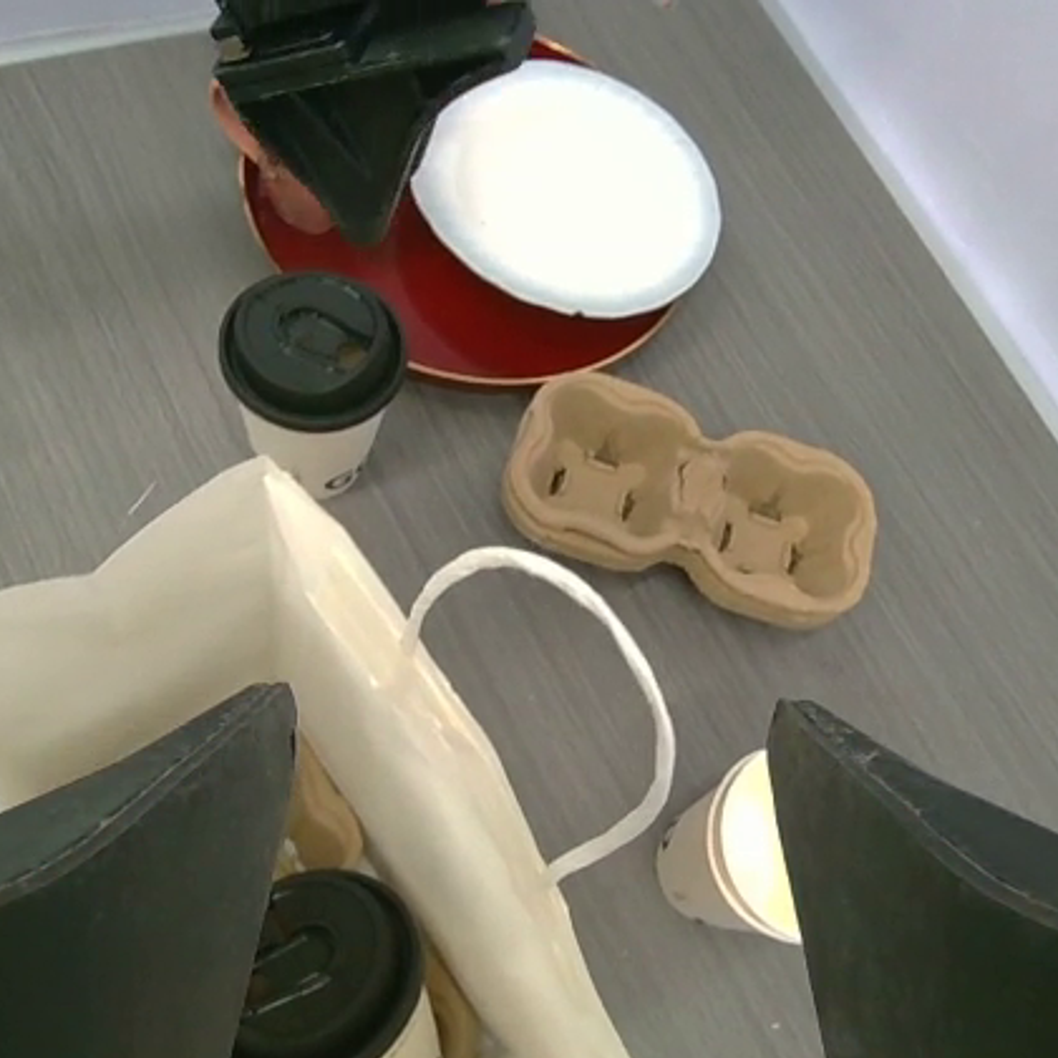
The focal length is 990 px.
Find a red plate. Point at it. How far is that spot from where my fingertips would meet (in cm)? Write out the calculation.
Where the fingertips would meet: at (526, 722), depth ≈ 14.9 cm
Red plate: at (472, 333), depth ≈ 62.1 cm
Ahead = object depth - fingertip depth = 62.1 - 14.9 = 47.2 cm
Right of the fingertips ≈ -4.3 cm
Down from the fingertips ≈ -18.8 cm
Total distance = √(ahead² + right² + down²) = √(47.2² + (-4.3)² + (-18.8)²) = 51.0 cm
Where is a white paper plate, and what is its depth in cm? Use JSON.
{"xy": [555, 182], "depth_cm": 66.5}
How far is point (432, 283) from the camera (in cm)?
63.0
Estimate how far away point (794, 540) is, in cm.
60.4
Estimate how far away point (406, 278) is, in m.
0.627
